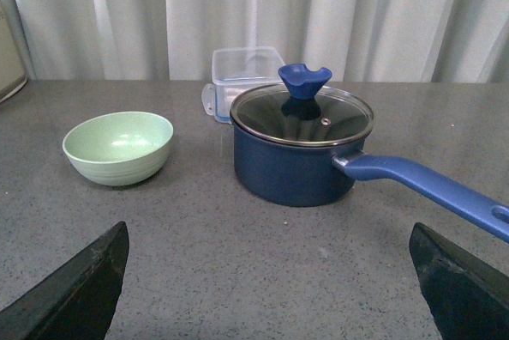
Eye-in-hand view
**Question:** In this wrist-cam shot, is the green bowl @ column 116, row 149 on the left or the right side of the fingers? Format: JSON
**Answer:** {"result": "left"}

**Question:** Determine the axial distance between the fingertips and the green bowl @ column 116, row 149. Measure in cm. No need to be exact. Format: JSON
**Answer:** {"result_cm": 35}

